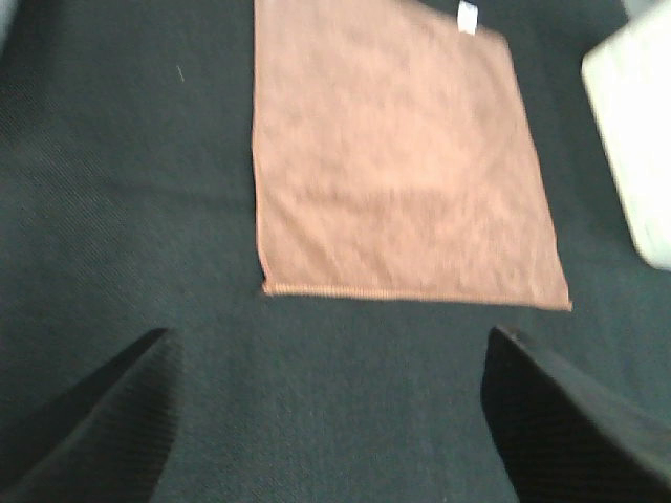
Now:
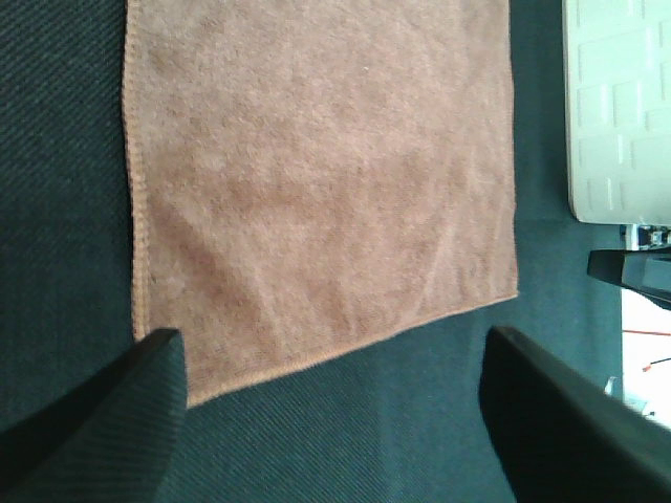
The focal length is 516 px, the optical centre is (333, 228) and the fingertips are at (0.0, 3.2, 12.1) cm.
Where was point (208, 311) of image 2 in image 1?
[295, 246]
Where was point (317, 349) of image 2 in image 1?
[367, 285]
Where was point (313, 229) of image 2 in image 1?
[361, 220]
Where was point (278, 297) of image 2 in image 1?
[338, 251]
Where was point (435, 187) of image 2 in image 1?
[462, 211]
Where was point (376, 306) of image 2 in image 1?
[414, 274]
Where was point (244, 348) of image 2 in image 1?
[317, 271]
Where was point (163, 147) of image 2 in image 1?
[270, 168]
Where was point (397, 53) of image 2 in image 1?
[418, 134]
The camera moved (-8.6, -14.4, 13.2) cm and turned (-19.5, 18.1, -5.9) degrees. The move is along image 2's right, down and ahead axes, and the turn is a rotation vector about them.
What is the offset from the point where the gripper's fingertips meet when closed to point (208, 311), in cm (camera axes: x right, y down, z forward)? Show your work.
Match in image 1: (295, 246)
Lens distortion: small
Without the rotation = (295, 246) rotated by (19.5, -18.1, 5.9) degrees = (121, 44)
Shift in y = 44 − 311 = -267 px
Pixels from centre = 44 − 228 = -184 px
Depth = (focal length × move down − pixels from centre × move ahead) / shift = (516 × (-14.4) − (-184) × 13.2) / (-267) = (-7430.4 − (-2428.8)) / (-267) = -5001.6 / (-267) = 18.7 cm
Right of the camera = (x − centre x) × depth / focal length = (208 − 333) × 18.7 / 516 = -4.5 cm
Down from the camera = (y − centre y) × depth / focal length = (311 − 228) × 18.7 / 516 = 3.0 cm
Offset = (right, down, depth) − fingertips = (-4.5, 3.0, 18.7) − (0.0, 3.2, 12.1) = (-4.5, -0.2, 6.6) cm
Would closing now pinch that exact spot? no
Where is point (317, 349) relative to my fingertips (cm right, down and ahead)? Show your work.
Match in image 1: (367, 285)
Lens distortion: small
Without the rotation = (367, 285) rotated by (19.5, -18.1, 5.9) degrees = (202, 99)
Shift in y = 99 − 349 = -250 px
Pixels from centre = 99 − 228 = -129 px
Depth = (focal length × move down − pixels from centre × move ahead) / shift = (516 × (-14.4) − (-129) × 13.2) / (-250) = (-7430.4 − (-1702.8)) / (-250) = -5727.6 / (-250) = 22.9 cm
Right of the camera = (x − centre x) × depth / focal length = (317 − 333) × 22.9 / 516 = -0.7 cm
Down from the camera = (y − centre y) × depth / focal length = (349 − 228) × 22.9 / 516 = 5.4 cm
Offset = (right, down, depth) − fingertips = (-0.7, 5.4, 22.9) − (0.0, 3.2, 12.1) = (-0.7, 2.2, 10.8) cm
Would closing now pinch that exact spot? no
